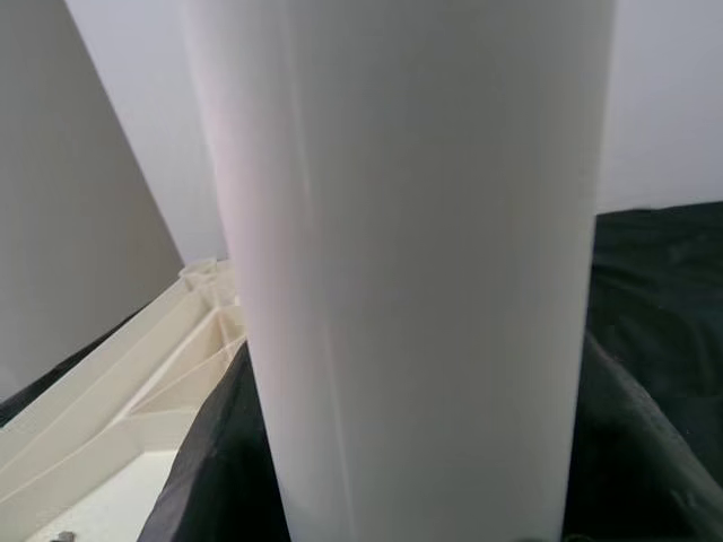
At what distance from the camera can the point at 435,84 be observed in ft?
0.145

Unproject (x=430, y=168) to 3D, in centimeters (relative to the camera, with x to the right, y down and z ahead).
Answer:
(0.7, -1.0, 4.7)

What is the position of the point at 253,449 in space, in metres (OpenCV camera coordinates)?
(-0.015, 0.025, 0.061)

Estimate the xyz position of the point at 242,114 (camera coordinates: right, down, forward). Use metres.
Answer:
(-0.013, -0.016, 0.049)

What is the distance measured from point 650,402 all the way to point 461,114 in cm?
4.7

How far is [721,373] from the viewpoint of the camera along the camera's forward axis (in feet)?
1.010

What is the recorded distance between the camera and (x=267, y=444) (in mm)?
62

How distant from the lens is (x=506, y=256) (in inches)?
2.02

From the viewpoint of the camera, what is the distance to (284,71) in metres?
0.045

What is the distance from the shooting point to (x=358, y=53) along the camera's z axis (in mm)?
44

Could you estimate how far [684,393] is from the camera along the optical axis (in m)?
0.295

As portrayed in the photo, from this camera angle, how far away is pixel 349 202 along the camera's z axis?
48 millimetres

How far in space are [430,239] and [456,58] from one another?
18 millimetres

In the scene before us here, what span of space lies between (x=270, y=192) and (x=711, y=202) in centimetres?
54.7

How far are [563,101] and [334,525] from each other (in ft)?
0.185

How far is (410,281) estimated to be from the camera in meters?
0.051
